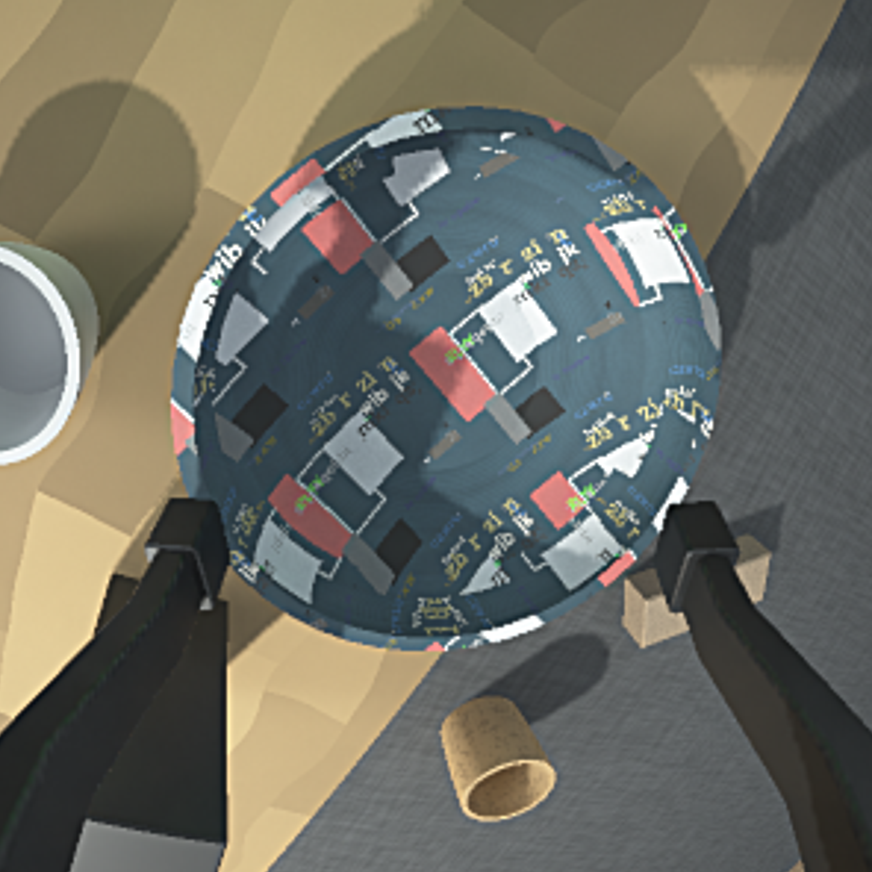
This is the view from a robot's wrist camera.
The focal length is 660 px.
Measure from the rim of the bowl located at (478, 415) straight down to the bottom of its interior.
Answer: 30 mm
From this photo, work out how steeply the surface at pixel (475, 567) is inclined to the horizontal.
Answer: 40°
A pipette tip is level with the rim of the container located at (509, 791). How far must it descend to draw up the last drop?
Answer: 26 mm
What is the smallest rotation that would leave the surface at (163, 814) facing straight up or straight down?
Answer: 89°
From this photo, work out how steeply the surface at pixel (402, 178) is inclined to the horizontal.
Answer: 40°
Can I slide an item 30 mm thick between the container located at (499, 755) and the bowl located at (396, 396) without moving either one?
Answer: Yes
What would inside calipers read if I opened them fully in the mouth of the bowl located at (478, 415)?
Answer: 120 mm
